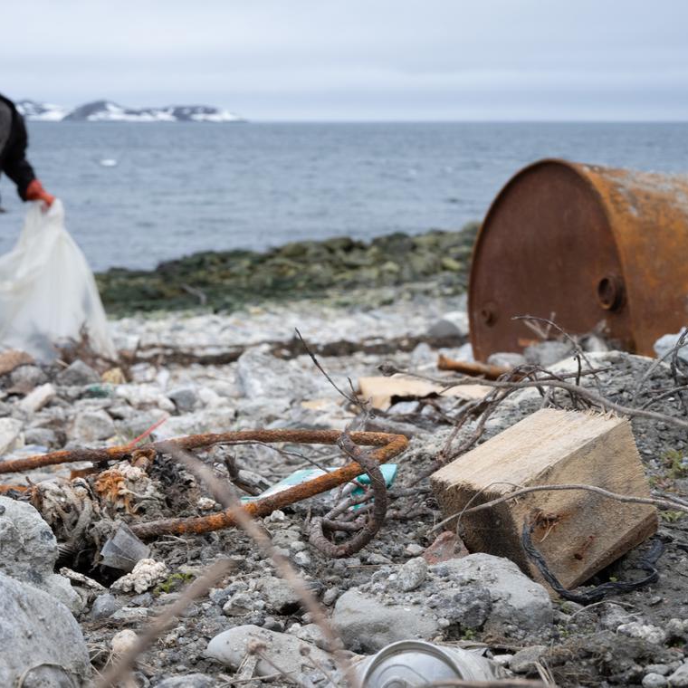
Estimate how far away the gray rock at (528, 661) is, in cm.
165.2
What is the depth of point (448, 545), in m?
2.107
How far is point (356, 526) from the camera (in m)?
2.166
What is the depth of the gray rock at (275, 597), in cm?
201.6
